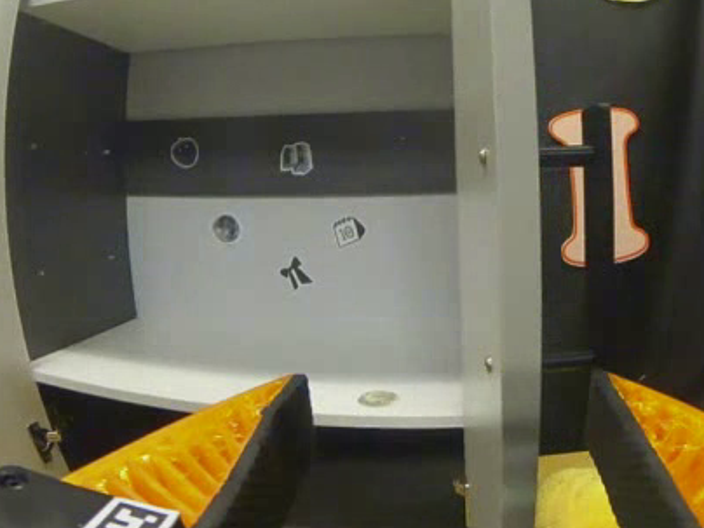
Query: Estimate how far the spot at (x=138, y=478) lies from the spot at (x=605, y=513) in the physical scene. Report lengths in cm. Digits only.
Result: 66.0
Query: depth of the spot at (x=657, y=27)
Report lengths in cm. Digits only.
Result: 87.2
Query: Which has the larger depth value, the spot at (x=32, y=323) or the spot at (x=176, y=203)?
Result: spot at (x=176, y=203)
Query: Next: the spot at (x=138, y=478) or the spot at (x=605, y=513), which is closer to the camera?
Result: spot at (x=138, y=478)
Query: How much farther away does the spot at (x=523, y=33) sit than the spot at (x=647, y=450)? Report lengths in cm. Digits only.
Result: 5.6
